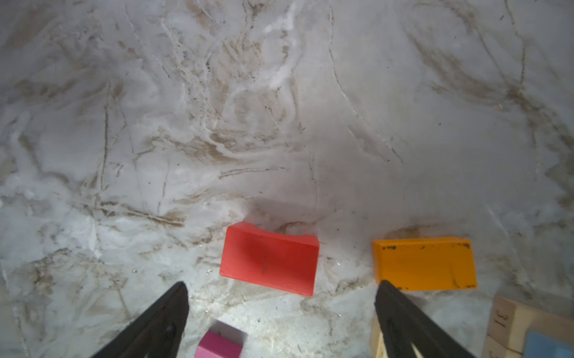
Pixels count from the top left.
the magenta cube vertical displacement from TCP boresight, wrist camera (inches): down by 3.2
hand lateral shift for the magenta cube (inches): left by 1.7
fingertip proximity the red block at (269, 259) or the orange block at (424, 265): red block
